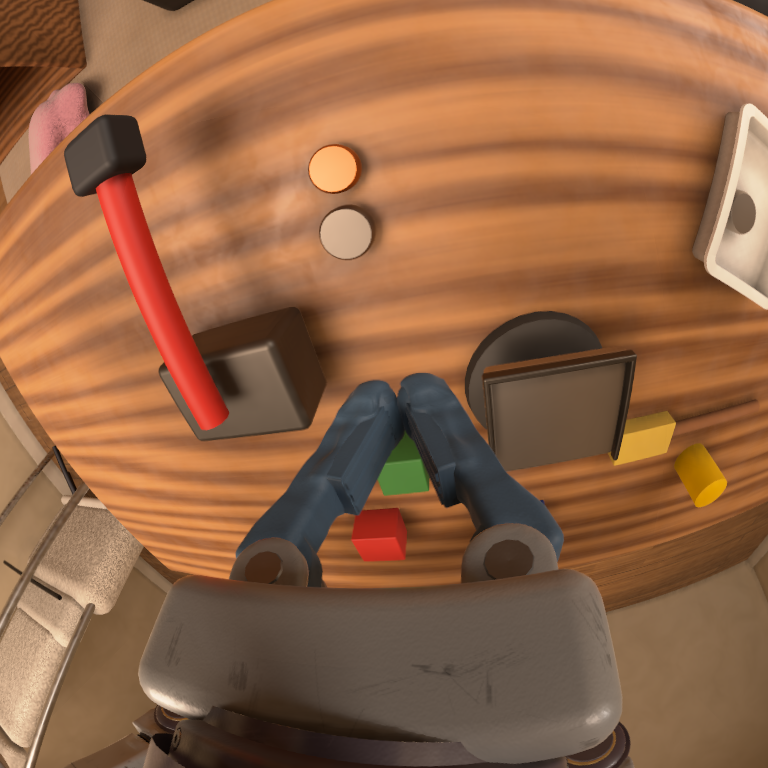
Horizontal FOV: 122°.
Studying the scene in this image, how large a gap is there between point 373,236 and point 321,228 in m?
0.041

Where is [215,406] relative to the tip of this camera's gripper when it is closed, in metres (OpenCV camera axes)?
(-0.134, 0.011, 0.131)

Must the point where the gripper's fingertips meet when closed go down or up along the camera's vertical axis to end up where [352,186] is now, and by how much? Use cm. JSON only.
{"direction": "up", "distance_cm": 15.8}

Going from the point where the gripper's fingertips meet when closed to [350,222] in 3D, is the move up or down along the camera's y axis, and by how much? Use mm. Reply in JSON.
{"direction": "up", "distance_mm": 129}

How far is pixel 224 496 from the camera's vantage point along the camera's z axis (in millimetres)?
495

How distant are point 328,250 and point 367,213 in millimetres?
42

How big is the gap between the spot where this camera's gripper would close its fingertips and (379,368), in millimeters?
225

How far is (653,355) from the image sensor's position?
306mm

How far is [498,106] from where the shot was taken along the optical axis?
0.679ft

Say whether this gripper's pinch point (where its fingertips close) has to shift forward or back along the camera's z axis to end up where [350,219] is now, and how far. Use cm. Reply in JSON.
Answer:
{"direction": "forward", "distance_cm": 13.2}

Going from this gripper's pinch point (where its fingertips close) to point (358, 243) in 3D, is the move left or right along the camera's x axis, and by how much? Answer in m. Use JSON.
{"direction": "left", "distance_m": 0.026}

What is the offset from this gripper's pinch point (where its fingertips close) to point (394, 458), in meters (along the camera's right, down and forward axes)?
(0.004, 0.067, 0.228)

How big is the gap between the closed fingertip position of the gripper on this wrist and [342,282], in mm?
206

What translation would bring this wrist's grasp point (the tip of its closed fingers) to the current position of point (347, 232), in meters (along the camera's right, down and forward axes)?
(-0.034, -0.122, 0.138)

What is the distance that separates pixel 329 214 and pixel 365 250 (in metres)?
0.040

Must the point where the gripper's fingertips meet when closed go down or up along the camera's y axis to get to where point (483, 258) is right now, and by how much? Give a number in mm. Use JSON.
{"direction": "up", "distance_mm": 109}

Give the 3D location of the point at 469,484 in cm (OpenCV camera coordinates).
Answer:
(2.0, 2.3, 7.9)

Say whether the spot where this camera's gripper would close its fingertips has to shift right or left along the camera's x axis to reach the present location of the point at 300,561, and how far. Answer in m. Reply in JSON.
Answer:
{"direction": "left", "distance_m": 0.024}

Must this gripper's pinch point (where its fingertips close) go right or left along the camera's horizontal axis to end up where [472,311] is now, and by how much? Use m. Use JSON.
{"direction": "right", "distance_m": 0.071}

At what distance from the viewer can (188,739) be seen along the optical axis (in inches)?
0.96
